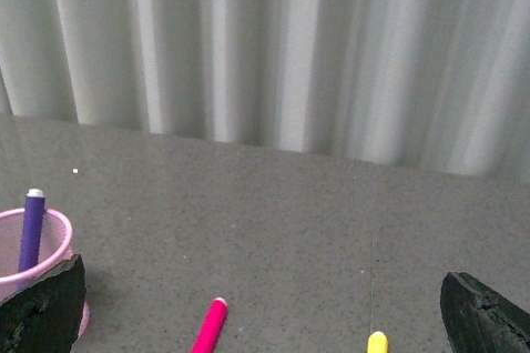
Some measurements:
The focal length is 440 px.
### Looking through the gripper camera, what's the vertical distance between the gripper's aim line and the yellow marker at [377, 352]?
A. 9.0 inches up
B. 9.0 inches down
B. 9.0 inches down

### What's the sideways correction so the jaws line up with the purple pen?
A. 6.6 inches right
B. 6.6 inches left
B. 6.6 inches left

### Lateral offset direction of the yellow marker at [377, 352] relative to the TCP: left or right?
A. right
B. left
A. right

